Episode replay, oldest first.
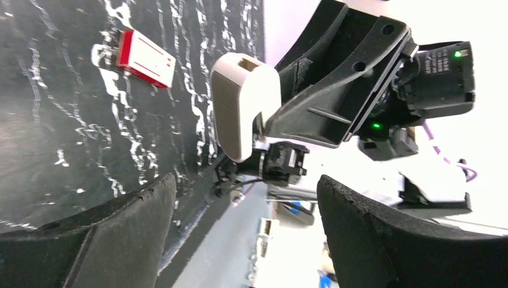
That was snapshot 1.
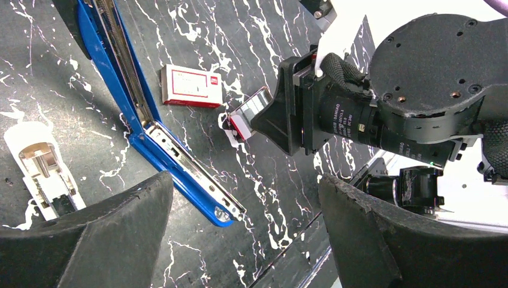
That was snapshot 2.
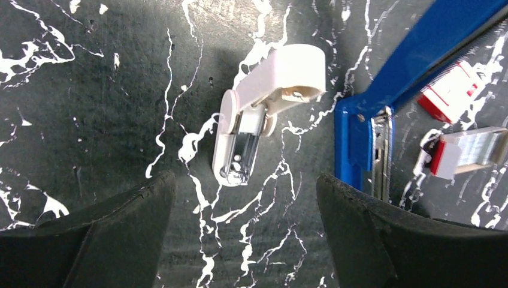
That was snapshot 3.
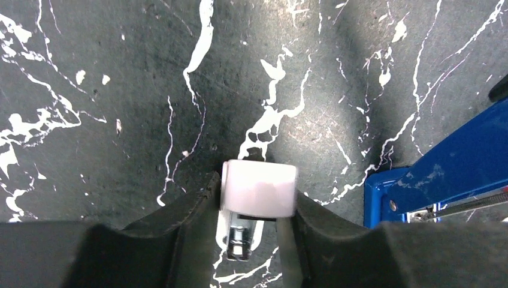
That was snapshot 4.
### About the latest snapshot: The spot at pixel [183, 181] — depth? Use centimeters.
15.0 cm

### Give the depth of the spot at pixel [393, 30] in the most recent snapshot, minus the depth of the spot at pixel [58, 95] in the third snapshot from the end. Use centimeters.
-9.6 cm

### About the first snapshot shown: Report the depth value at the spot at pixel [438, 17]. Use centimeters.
56.7 cm

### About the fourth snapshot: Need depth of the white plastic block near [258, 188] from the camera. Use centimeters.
9.8 cm

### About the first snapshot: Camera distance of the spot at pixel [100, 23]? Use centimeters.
23.2 cm

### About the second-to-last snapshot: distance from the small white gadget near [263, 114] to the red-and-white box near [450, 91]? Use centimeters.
16.0 cm

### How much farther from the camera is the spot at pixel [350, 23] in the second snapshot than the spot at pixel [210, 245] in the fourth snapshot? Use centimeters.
10.3 cm

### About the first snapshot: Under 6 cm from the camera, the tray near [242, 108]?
no

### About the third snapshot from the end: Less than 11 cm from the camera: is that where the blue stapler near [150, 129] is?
no

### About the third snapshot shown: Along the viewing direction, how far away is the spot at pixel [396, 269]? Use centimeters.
6.9 cm

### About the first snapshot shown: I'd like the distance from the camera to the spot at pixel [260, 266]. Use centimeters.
85.6 cm

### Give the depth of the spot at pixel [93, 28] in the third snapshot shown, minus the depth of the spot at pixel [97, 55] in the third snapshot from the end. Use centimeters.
-4.5 cm

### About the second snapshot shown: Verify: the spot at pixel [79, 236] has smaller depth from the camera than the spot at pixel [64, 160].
yes

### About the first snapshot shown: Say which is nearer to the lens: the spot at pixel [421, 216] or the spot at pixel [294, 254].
the spot at pixel [421, 216]

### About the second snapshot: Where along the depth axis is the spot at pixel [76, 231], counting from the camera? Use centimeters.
6.7 cm

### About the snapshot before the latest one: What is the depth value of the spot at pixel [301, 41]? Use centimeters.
16.1 cm

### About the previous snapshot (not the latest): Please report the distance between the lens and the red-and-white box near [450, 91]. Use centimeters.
19.8 cm

